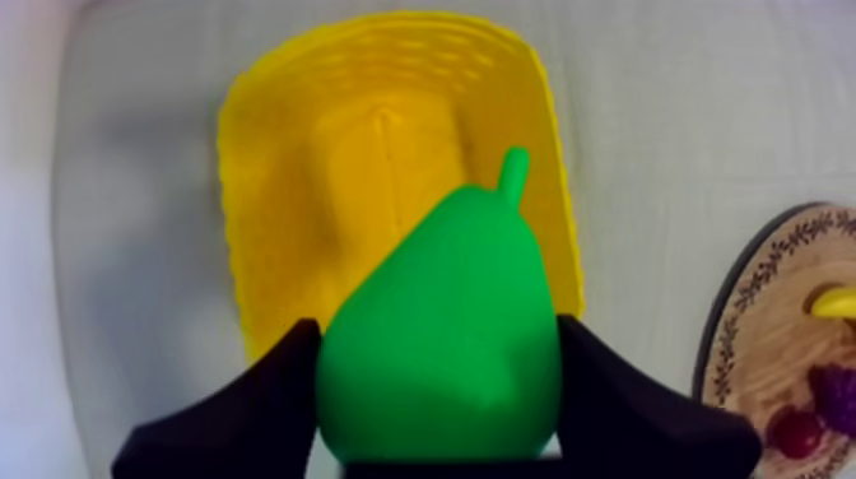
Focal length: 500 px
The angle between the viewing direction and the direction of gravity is 2°.
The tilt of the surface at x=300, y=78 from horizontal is 86°.
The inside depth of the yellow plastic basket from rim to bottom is 4 inches.
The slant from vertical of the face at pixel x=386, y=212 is 87°.
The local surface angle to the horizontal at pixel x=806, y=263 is 9°.
